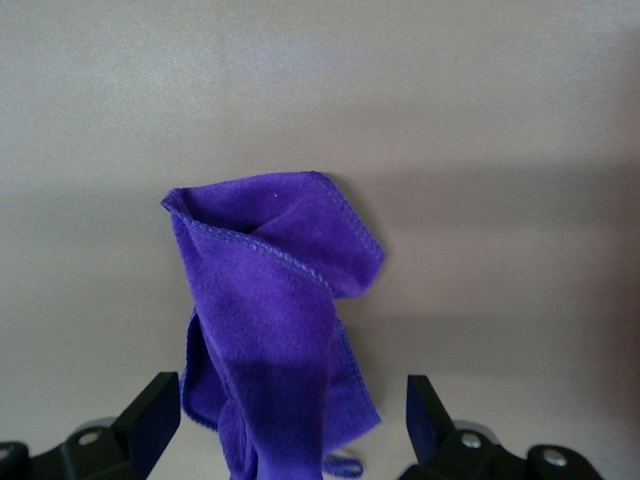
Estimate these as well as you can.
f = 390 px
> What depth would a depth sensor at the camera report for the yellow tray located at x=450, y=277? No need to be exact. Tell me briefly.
I can't spot any yellow tray.
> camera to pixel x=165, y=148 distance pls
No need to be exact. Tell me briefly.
I'd say 8 inches.
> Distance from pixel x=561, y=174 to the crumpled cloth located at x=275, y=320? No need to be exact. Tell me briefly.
About 6 inches, straight-line.
